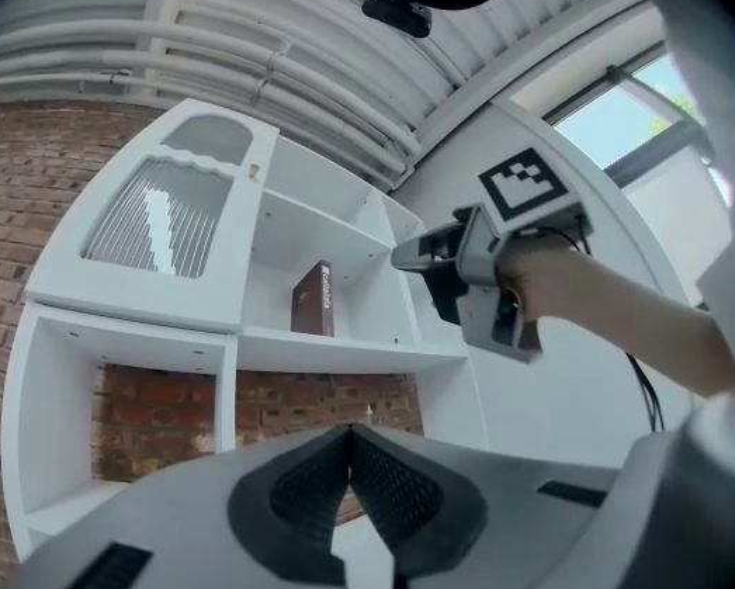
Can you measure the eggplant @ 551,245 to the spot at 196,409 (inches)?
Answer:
eggplant not visible
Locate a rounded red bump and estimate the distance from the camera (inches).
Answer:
not in the image
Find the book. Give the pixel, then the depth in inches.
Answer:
312,301, 20.1 inches
